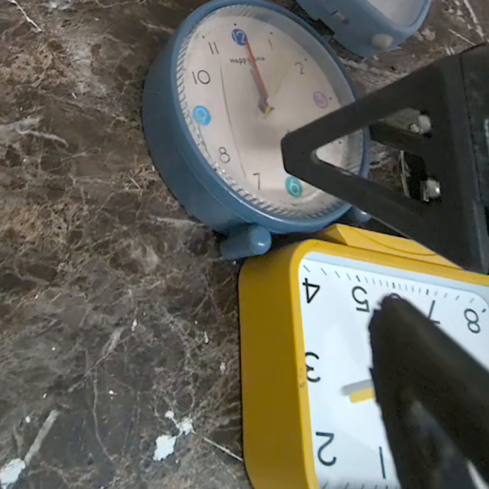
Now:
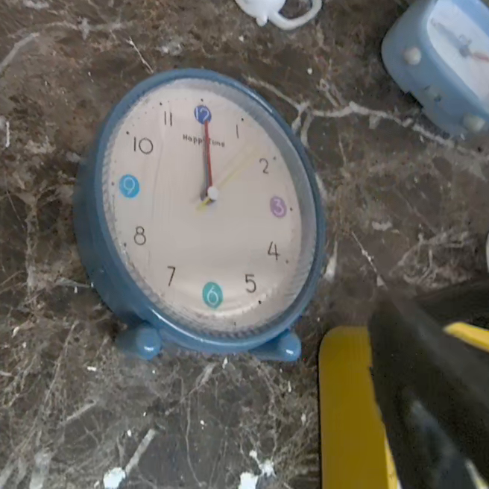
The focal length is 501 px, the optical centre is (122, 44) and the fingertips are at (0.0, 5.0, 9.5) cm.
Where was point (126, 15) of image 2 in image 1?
out of view
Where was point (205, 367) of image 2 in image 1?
[112, 333]
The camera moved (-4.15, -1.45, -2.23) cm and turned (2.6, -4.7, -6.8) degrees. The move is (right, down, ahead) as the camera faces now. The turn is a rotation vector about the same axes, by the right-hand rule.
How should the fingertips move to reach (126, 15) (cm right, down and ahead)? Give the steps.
Match in image 1: out of view, so can't triangulate
Depth by eye: about 31.7 cm
Right of the camera = (x - centre x) * depth / focal length = (126 - 122) * 31.7 / 501 = 0.3 cm
Down from the camera = (y - centre y) * depth / focal length = (15 - 44) * 31.7 / 501 = -1.8 cm
From the fingertips = (right, down, depth) - fingertips = (0.3, -1.8, 31.7) - (0.0, 5.0, 9.5) = (0.3, -6.8, 22.2) cm
Would the fingertips close on that exact spot? no
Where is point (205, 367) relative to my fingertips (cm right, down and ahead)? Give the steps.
Match in image 1: (112, 333)
Lens distortion: small
Without the rotation = (112, 333) rotated by (-2.6, 4.7, 6.8) degrees = (117, 363)
Disparity in x = 117 - 205 = -88 px
Pixels from centre = 117 - 122 = -5 px
Depth = (focal length * move right - pixels from centre * move ahead) / disparity = (501 * (-4.15) - (-5) * (-2.23)) / (-88) = (-2079.15 - 11.15) / (-88) = -2090.3 / (-88) = 23.8 cm
Right of the camera: about 3.9 cm
Down from the camera: about 14.4 cm
From the fingertips = (right, down, depth) - fingertips = (3.9, 14.4, 23.8) - (0.0, 5.0, 9.5) = (3.9, 9.4, 14.3) cm
Would the fingertips close on that exact spot? no
